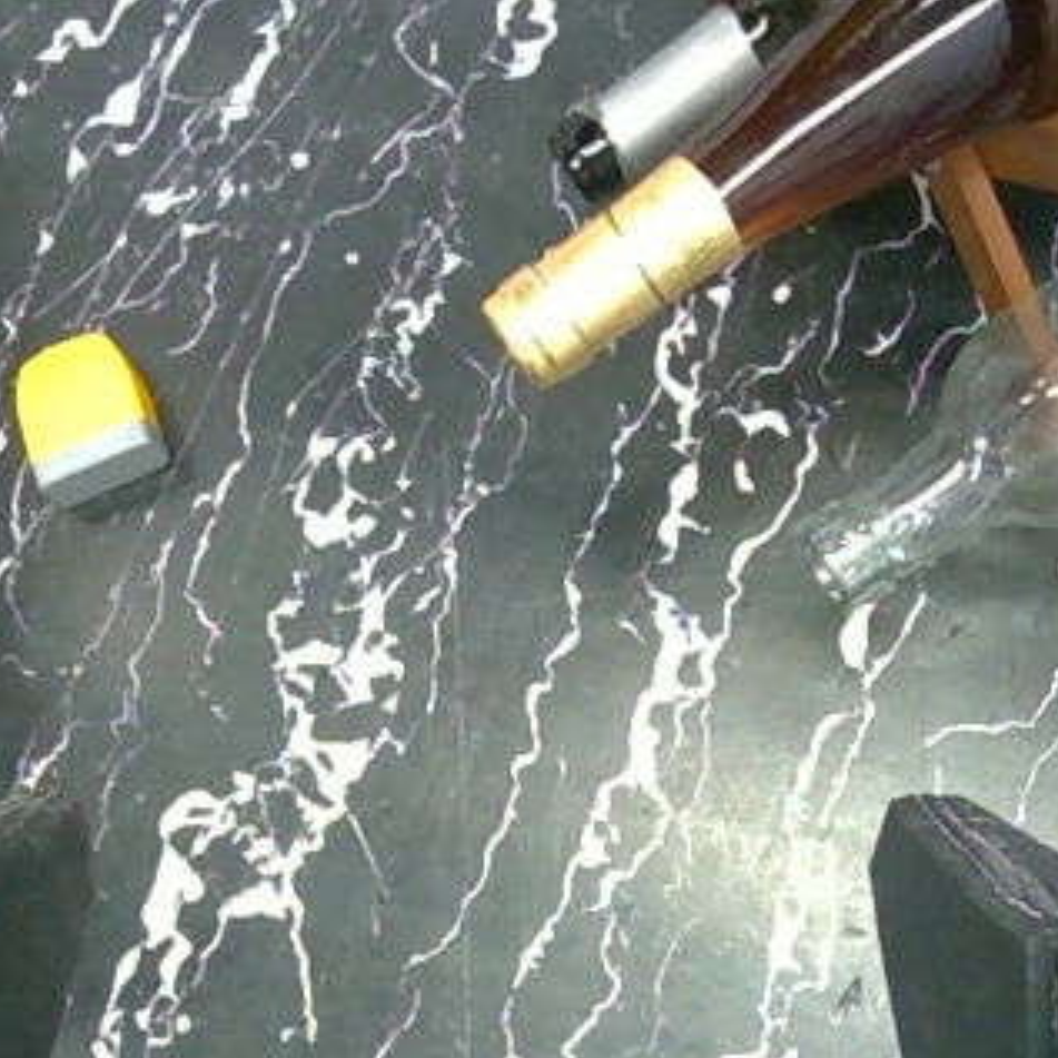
Operator: A vertical partition drawn in the image halfway between the small yellow block at (x=91, y=428) and the wine bottle at (x=642, y=105) splits the picture in two. Which part holds the small yellow block at (x=91, y=428): right or left?
Robot: left
Operator: From the camera's view, the space between the small yellow block at (x=91, y=428) and the wine bottle at (x=642, y=105) lies on which side of the small yellow block at (x=91, y=428), right or left?
Robot: right
